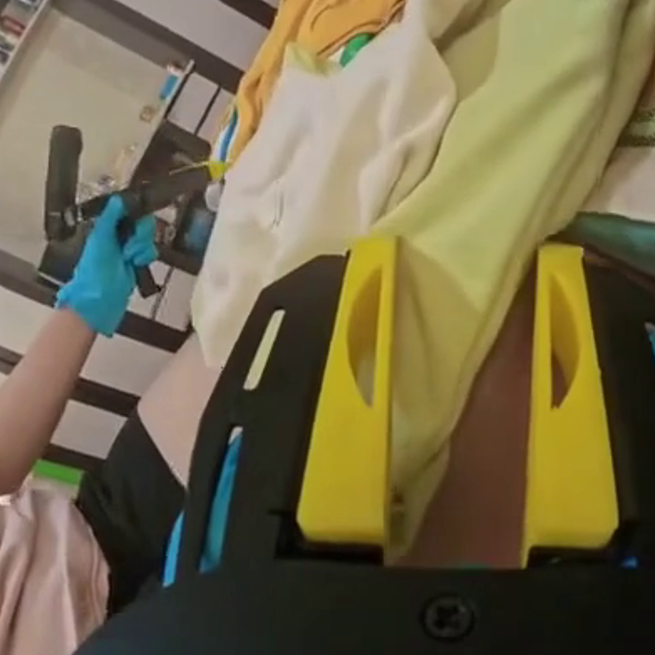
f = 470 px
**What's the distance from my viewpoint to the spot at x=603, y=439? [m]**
0.065 m

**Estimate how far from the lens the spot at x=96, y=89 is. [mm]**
3091 mm

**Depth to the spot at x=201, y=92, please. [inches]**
120.4 in

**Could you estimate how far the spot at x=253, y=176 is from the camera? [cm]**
43.4 cm

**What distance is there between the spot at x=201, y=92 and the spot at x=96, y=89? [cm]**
87.1 cm

